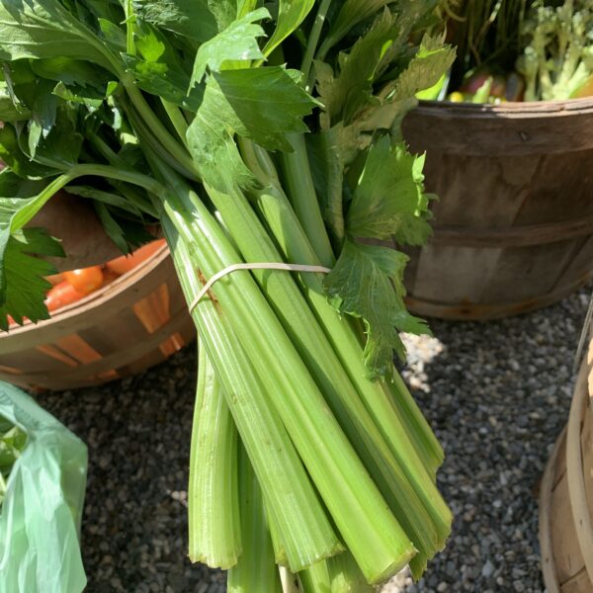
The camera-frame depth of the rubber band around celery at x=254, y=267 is 50.6 cm.
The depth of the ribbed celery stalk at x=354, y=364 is 51.1 cm.
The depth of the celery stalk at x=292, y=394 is 48.9 cm.
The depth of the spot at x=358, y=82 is 52.2 cm.
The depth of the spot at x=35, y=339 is 71.2 cm.
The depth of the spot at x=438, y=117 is 67.3 cm.
